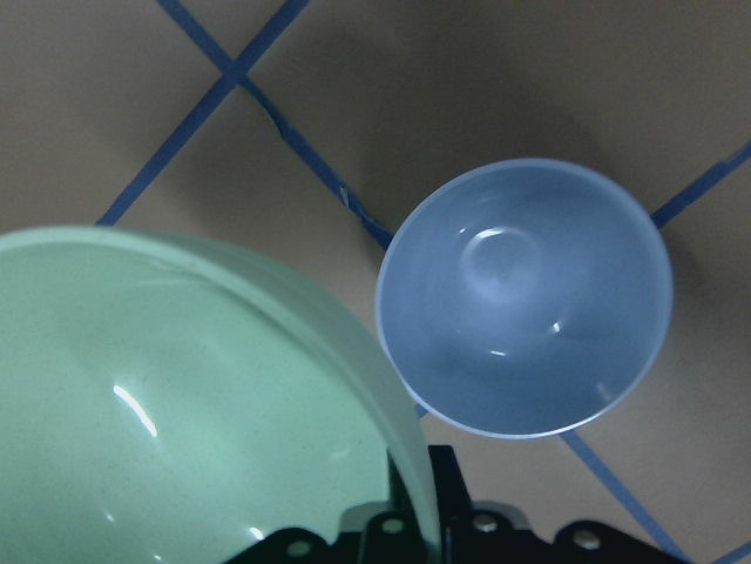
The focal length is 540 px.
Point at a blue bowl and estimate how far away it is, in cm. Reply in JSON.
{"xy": [525, 296], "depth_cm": 34.2}
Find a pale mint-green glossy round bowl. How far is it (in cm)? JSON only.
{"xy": [200, 405], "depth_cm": 19.0}
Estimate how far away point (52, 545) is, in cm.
18.2
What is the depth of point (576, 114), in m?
0.318
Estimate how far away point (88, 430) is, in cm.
18.5
